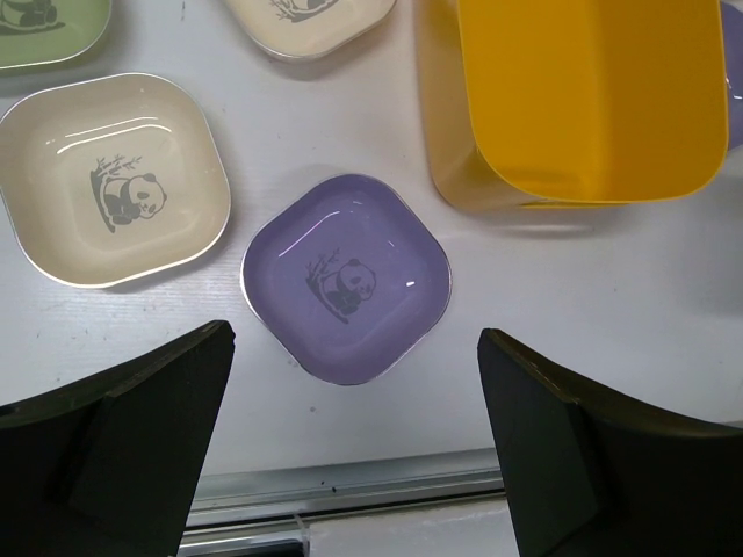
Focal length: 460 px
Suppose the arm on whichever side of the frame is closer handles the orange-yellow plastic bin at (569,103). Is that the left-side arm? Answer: no
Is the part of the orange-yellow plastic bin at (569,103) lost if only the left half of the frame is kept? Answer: yes
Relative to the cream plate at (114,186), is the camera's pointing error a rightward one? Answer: yes
